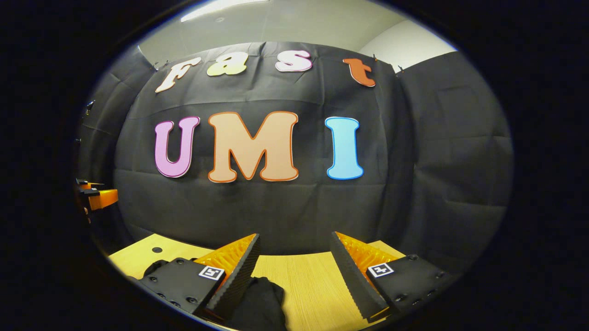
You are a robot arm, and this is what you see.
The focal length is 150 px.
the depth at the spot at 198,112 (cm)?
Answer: 49.2 centimetres.
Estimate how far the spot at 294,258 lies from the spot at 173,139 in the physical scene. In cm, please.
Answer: 75.7 centimetres.
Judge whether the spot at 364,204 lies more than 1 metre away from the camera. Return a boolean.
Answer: False
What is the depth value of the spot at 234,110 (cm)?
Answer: 51.7 centimetres.
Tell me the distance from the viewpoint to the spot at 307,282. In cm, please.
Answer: 36.9 centimetres.
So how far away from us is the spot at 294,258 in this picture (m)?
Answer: 0.530 metres.
